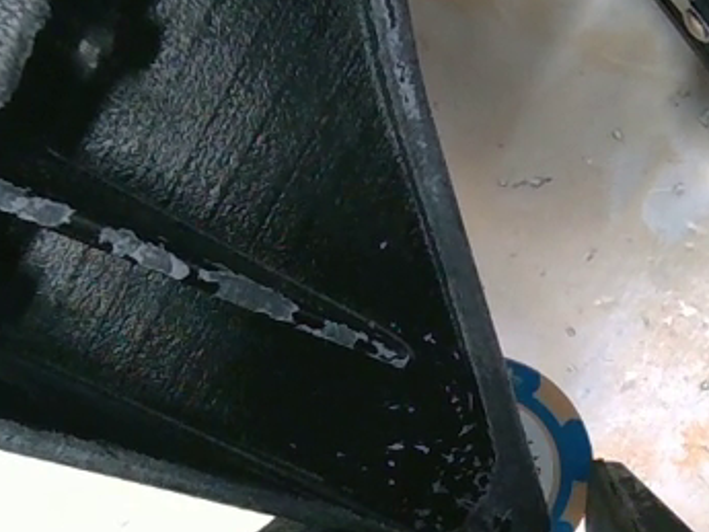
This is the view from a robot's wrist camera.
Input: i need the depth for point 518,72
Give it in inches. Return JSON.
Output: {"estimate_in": 7.3}
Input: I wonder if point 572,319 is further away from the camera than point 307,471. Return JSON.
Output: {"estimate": true}
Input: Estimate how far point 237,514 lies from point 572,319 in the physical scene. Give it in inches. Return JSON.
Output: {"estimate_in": 3.6}
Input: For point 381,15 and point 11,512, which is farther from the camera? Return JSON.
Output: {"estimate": "point 11,512"}
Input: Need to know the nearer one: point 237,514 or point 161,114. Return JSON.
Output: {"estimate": "point 161,114"}
